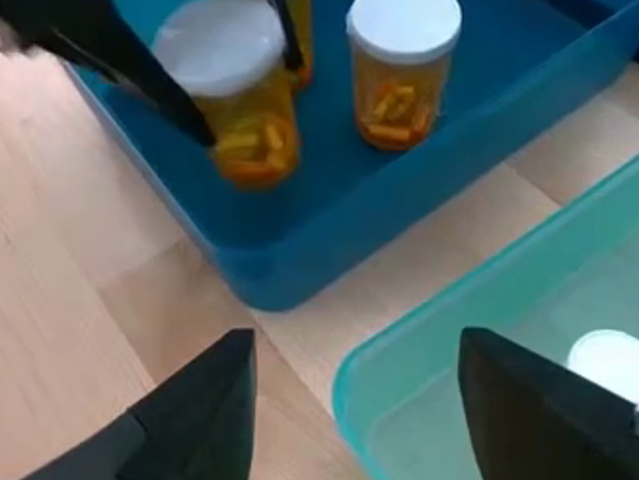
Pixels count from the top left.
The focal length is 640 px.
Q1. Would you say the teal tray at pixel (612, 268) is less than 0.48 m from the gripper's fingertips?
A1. Yes

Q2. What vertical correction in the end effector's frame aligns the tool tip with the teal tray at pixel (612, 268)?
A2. Down 0.046 m

